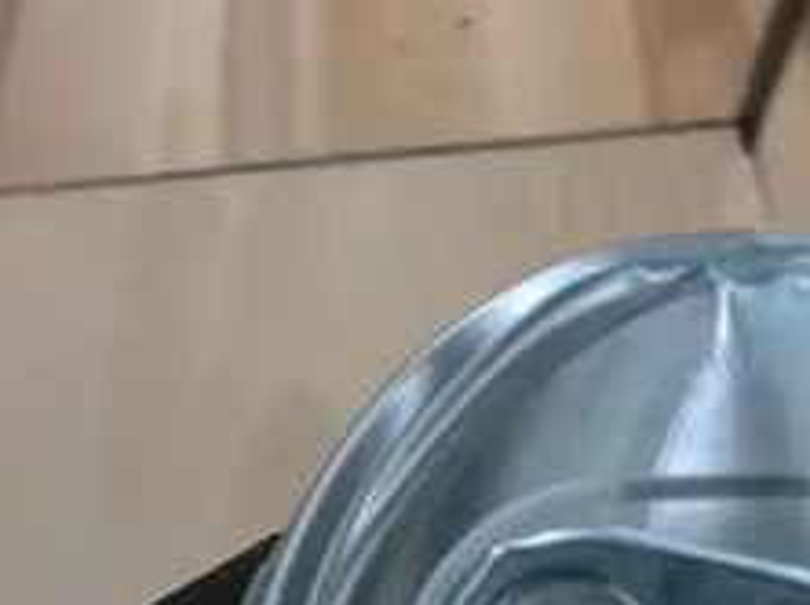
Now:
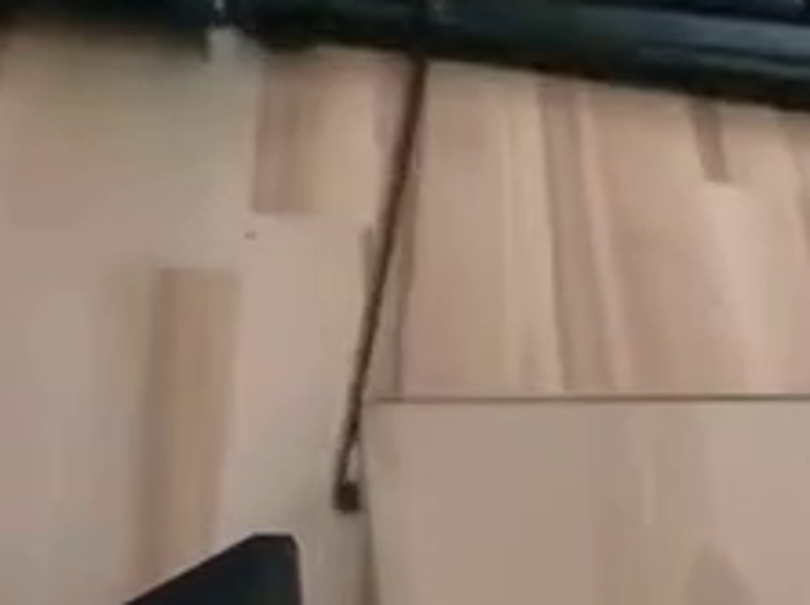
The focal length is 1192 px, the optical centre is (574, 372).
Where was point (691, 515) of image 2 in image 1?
[278, 336]
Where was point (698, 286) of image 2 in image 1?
[442, 3]
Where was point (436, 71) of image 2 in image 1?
out of view
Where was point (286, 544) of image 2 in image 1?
on the gripper
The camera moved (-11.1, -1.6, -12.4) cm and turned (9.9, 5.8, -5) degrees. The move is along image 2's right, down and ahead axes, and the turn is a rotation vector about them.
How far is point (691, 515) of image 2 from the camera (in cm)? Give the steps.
Same point in image 1: (278, 336)
Lens distortion: small
Corrected for the turn = (278, 336) rotated by (-9.9, -5.8, 5) degrees = (138, 513)
Parallax in x = 138 − 691 = -553 px
Pixels from centre = 138 − 574 = -436 px
Depth = (focal length × move right − pixels from centre × move ahead) / parallax = (1192 × (-11.1) − (-436) × (-12.4)) / (-553) = (-13231.2 − 5406.4) / (-553) = -18637.6 / (-553) = 33.7 cm
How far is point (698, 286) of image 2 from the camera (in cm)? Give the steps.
Same point in image 1: (442, 3)
Lens distortion: small
Corrected for the turn = (442, 3) rotated by (-9.9, -5.8, 5) degrees = (349, 201)
Parallax in x = 349 − 698 = -349 px
Pixels from centre = 349 − 574 = -225 px
Depth = (focal length × move right − pixels from centre × move ahead) / parallax = (1192 × (-11.1) − (-225) × (-12.4)) / (-349) = (-13231.2 − 2790) / (-349) = -16021.2 / (-349) = 45.9 cm
